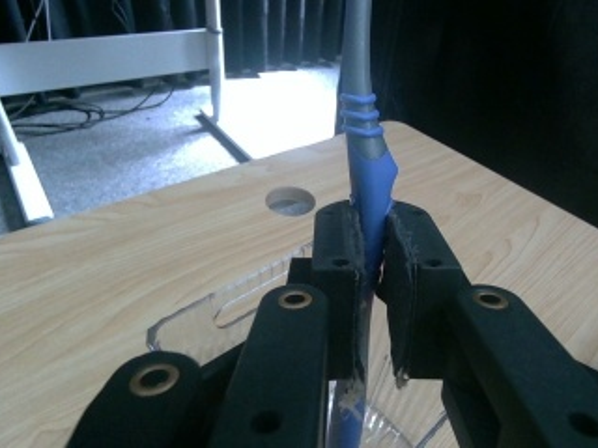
So how far away from us is the toothbrush seen at (367, 176) in this picture? Measure in cm. Digits only. 9.4
Give the depth of pixel (264, 288) relative to the camera. Measure in cm. Digits only. 18.0
Looking at this photo, what's the depth of pixel (561, 172)? Measure in cm. Digits only. 115.6
what depth is pixel (270, 331) at
Measure in cm. Digits only. 6.4
Find the distance between pixel (208, 60) and the camera. Measure in cm. Digits only. 159.3
Could you estimate how much farther pixel (139, 51) is from the camera than pixel (167, 213)? Measure in cm. Digits only. 108.3
